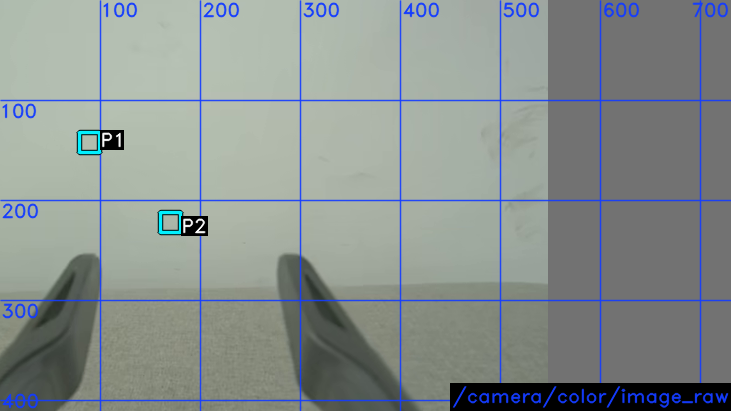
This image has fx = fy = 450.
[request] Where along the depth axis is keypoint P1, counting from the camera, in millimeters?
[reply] 616 mm
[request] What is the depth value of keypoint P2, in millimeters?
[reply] 655 mm
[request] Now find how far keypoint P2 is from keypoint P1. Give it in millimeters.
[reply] 164 mm
